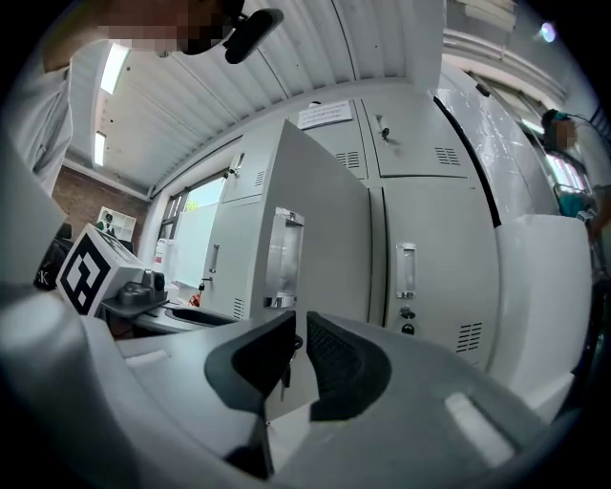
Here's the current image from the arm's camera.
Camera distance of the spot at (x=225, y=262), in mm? About 455 millimetres from the camera.
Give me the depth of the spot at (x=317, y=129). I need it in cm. 44.1 centimetres or so.
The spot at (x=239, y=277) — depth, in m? Roughly 0.418 metres from the viewpoint.
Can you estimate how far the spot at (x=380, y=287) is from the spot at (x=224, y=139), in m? Best guess: 2.236 metres.
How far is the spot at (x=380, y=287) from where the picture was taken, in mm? Estimated at 267 millimetres.
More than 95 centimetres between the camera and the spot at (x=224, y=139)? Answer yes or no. Yes.
